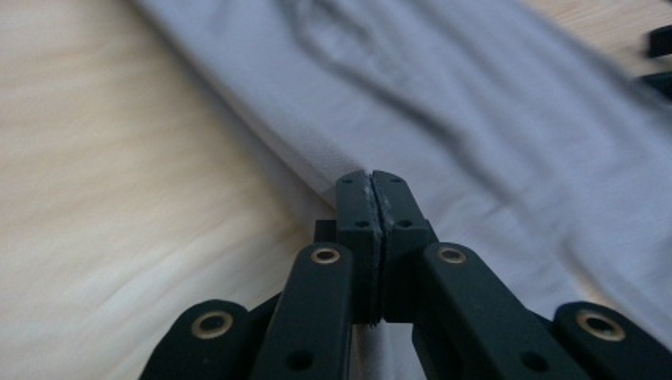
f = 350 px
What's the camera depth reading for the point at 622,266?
17.5 cm.

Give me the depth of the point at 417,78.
23.5 cm.

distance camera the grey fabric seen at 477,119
22.3 cm.

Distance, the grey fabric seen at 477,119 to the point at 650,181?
11.4 cm.

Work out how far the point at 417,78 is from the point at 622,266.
15.9 cm.

